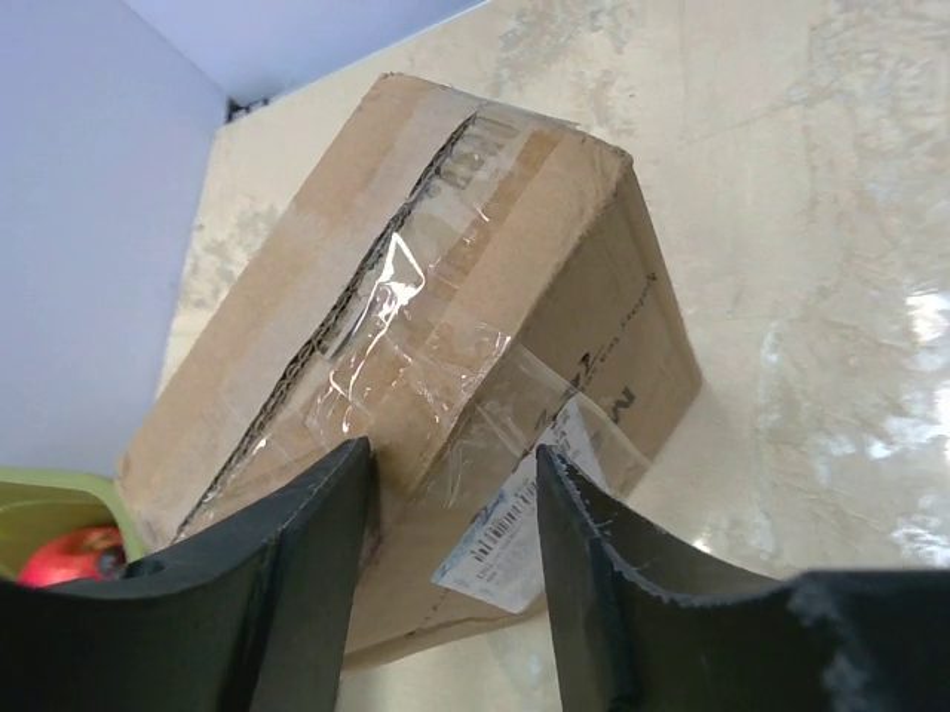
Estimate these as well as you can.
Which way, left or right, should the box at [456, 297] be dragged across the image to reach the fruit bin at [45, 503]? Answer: Left.
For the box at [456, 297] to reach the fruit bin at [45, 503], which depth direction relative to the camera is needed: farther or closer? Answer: Farther.
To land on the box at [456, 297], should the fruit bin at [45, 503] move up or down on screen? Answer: Up.
